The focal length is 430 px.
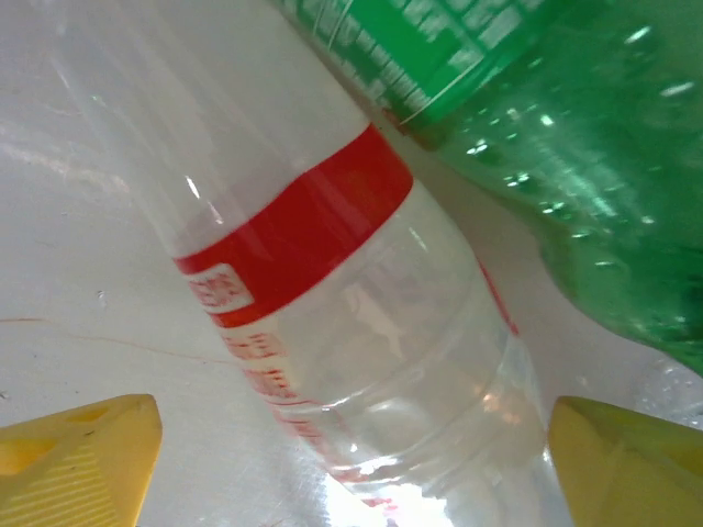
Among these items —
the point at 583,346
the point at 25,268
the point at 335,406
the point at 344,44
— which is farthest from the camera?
the point at 583,346

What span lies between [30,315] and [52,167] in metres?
0.045

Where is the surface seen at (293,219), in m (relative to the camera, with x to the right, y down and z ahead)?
(-0.008, -0.007, 0.064)

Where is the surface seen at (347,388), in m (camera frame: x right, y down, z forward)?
(0.000, 0.022, 0.075)

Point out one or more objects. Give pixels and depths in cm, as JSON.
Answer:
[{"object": "red label", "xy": [319, 230], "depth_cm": 6.4}, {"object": "green bottle", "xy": [549, 143], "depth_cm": 5.2}]

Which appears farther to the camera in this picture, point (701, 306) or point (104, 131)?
point (104, 131)

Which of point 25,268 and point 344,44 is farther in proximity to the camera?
point 25,268

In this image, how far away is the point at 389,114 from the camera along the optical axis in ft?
0.214

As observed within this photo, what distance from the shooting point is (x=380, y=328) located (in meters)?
0.072

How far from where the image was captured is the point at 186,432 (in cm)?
14.3

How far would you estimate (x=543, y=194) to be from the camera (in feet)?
0.198

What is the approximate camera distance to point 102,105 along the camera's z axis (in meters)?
0.094

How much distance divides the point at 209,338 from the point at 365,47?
0.319 ft

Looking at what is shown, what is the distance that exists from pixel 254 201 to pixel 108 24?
0.057 meters

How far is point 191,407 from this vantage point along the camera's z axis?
0.138 m

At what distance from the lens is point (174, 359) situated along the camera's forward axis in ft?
0.420

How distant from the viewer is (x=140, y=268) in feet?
0.371

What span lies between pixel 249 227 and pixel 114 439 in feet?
0.159
